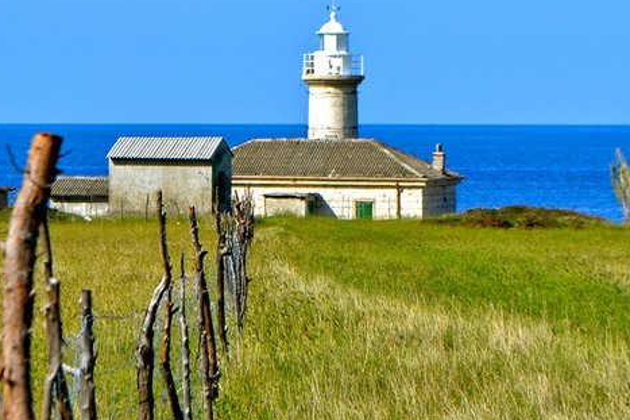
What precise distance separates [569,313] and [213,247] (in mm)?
27593

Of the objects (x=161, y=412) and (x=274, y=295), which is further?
(x=274, y=295)

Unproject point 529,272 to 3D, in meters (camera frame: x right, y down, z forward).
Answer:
(3.96, 1.15, 49.46)

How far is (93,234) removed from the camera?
2941 inches

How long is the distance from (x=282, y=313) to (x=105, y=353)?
720 centimetres

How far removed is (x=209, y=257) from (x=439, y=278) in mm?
7444

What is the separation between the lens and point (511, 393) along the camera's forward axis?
66.0ft

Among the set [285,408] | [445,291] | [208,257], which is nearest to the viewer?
[285,408]

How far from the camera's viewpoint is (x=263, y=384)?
21301mm

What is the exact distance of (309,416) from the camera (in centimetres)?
1823

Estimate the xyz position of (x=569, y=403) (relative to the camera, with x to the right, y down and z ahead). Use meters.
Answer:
(1.89, 1.43, 19.90)

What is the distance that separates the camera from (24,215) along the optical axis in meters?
5.22

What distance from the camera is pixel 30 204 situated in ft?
17.3

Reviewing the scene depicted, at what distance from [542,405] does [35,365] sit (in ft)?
23.4

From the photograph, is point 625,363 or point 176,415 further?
point 625,363

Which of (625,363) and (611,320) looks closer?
(625,363)

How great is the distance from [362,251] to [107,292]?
22.6 m

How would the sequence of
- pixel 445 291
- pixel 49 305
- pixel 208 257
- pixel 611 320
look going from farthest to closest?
pixel 208 257 → pixel 445 291 → pixel 611 320 → pixel 49 305

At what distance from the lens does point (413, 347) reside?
2511 cm

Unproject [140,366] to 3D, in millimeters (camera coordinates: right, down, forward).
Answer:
(-888, 799, 13653)

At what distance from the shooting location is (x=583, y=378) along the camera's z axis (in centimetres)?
2202

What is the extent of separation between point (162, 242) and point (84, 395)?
7743 millimetres

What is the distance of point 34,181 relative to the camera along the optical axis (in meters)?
5.25
